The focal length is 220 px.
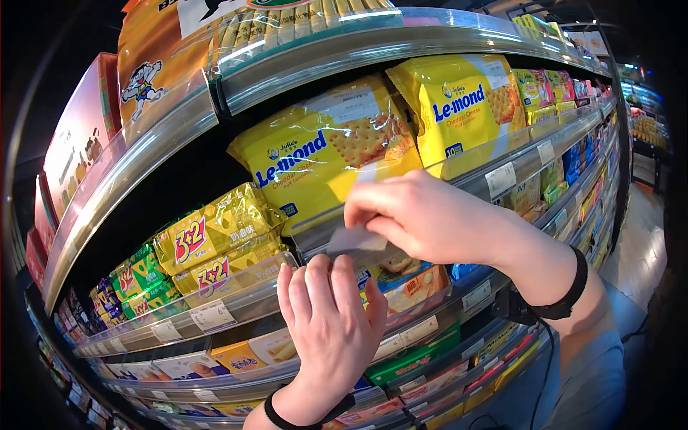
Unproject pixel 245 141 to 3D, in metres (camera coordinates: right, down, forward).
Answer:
(-0.128, -0.098, 0.249)

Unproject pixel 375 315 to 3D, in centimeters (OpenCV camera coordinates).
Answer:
(2.8, 9.2, 19.5)

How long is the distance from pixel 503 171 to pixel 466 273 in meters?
0.173

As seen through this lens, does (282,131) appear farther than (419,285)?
No

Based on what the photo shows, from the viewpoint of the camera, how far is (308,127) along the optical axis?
250 millimetres

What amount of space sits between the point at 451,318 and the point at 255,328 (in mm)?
349

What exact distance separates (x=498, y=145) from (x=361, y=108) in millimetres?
203

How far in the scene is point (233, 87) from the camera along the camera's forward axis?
0.155 metres

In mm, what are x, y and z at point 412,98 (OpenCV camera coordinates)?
(80, -144, 228)

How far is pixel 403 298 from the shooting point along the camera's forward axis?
30.3 cm

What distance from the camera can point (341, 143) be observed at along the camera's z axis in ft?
0.840

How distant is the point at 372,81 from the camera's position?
241 millimetres

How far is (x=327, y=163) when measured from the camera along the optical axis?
256 millimetres

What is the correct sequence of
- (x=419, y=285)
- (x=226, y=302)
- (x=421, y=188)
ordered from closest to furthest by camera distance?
1. (x=421, y=188)
2. (x=226, y=302)
3. (x=419, y=285)

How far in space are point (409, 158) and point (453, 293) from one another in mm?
229

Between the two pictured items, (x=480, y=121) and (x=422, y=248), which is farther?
(x=480, y=121)

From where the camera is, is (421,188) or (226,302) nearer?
(421,188)

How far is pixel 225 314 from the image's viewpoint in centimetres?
22.8

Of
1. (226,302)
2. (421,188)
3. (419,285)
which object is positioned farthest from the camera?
(419,285)

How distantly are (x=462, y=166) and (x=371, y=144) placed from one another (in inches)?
4.73

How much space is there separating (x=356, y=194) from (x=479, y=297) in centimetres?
32.3

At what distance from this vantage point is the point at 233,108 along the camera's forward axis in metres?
0.159

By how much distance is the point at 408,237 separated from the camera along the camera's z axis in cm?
15.9
